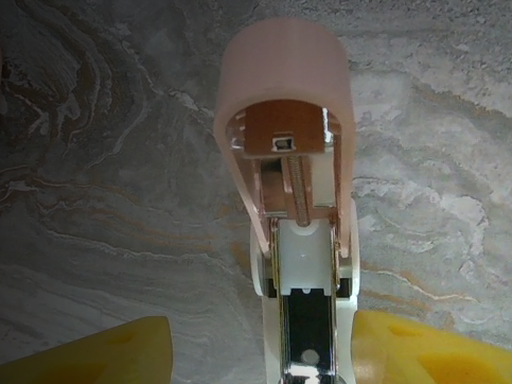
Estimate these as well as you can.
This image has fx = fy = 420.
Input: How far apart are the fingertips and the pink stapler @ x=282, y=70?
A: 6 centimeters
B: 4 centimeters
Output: A
